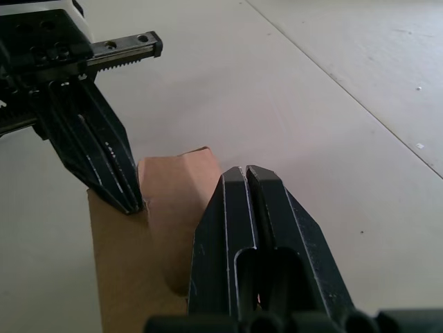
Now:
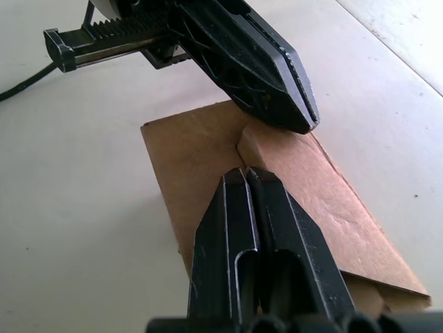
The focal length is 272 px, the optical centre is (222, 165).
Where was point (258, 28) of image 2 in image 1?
moved
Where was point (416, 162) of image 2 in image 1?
[364, 199]
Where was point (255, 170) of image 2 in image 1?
on the gripper
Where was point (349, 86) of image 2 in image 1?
[305, 128]
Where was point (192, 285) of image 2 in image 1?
on the gripper
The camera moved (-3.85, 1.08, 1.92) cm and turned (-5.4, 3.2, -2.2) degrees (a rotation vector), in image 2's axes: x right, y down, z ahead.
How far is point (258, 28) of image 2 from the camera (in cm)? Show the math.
In image 1: it moved, so can't triangulate
Depth ≈ 10.3 cm
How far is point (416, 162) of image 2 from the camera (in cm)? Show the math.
In image 1: (364, 199)
Lens distortion: small
With the camera's turn undone = (364, 199) rotated by (5.4, -3.2, 2.2) degrees = (343, 178)
Parallax in x = 343 - 416 = -73 px
Pixels from centre = 343 - 222 = 121 px
Depth = (focal length × move right - pixels from centre × move ahead) / parallax = (272 × (-3.85) - 121 × 1.92) / (-73) = (-1047.2 - 232.32) / (-73) = -1279.52 / (-73) = 17.5 cm
